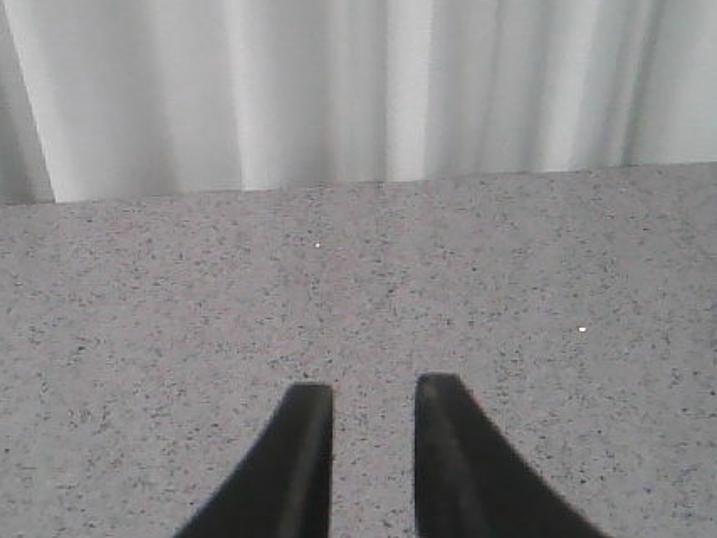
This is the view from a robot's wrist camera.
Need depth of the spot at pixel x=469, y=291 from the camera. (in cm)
57.0
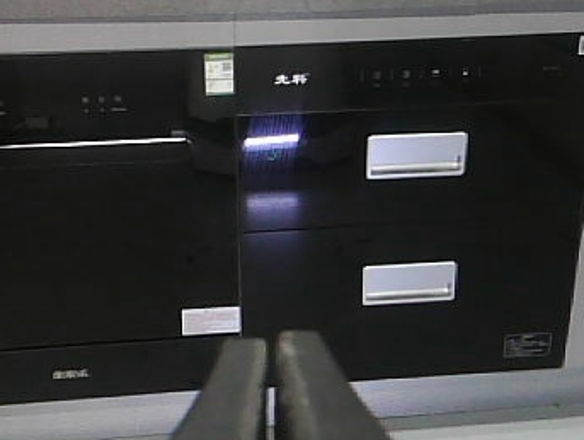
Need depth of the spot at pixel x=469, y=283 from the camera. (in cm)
149.8
